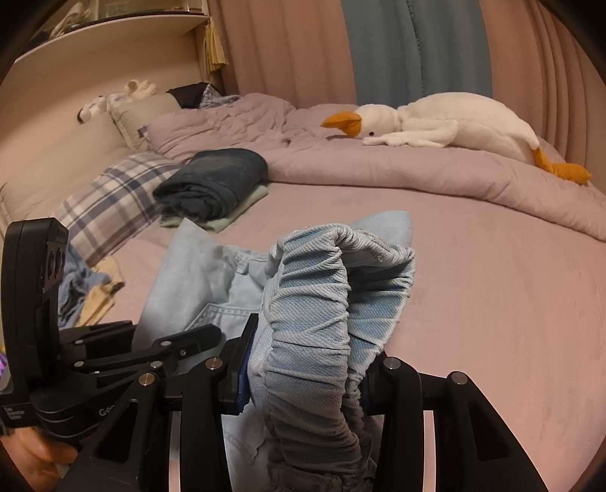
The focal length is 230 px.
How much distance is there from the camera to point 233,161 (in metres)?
0.451

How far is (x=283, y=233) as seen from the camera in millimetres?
378

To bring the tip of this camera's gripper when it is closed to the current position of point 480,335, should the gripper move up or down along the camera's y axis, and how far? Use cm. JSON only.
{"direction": "down", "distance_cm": 4.0}

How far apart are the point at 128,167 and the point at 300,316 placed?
697 mm

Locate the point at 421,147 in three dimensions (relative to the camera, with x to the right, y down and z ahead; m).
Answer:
(0.265, -0.251, 0.433)

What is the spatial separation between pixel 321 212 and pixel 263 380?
0.363 meters

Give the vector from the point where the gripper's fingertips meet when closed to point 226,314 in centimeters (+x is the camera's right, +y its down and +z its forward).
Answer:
(-6.5, 1.0, 5.8)

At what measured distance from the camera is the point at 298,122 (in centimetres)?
89.1

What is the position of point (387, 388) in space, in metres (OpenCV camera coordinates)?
(0.030, 0.045, 0.070)

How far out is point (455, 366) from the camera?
0.163 m

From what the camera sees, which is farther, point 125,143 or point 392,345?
point 125,143

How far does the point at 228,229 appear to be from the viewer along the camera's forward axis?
16.28 inches

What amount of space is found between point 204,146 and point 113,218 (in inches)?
14.97

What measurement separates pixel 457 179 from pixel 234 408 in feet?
1.558

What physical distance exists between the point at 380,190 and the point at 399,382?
1.435ft

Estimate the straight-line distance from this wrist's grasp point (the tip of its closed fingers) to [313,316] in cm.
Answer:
5.6

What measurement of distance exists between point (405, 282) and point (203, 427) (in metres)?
0.095

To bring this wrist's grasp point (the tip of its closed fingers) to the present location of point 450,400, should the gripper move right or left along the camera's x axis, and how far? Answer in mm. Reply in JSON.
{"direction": "right", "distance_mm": 48}

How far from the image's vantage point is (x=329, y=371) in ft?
0.229

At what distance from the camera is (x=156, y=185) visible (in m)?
0.509

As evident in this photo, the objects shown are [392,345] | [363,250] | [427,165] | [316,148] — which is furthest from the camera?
[316,148]

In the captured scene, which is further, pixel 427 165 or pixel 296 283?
pixel 427 165

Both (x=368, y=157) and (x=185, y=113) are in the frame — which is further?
(x=185, y=113)

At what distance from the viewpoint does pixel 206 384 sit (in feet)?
0.216

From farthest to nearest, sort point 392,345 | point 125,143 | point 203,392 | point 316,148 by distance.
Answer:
point 125,143 → point 316,148 → point 392,345 → point 203,392

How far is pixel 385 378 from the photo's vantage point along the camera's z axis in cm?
7.4

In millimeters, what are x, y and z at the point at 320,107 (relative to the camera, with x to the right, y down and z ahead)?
(90, -741, 971)
